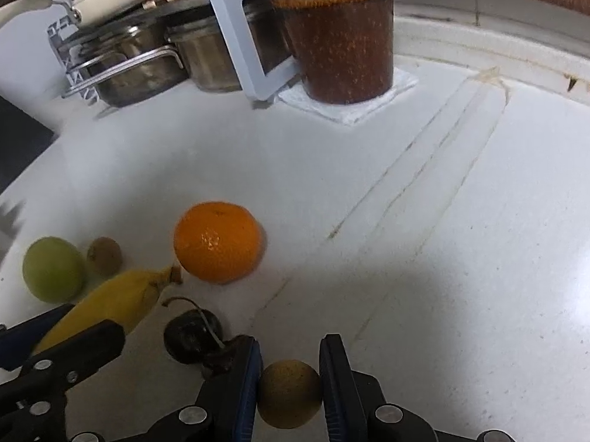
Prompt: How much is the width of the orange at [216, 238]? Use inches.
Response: 1.9 inches

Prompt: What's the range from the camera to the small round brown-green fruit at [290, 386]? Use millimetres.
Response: 102 millimetres

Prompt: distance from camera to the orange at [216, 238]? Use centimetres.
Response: 18.2 centimetres

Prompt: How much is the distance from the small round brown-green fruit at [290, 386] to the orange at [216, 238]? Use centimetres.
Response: 10.0 centimetres

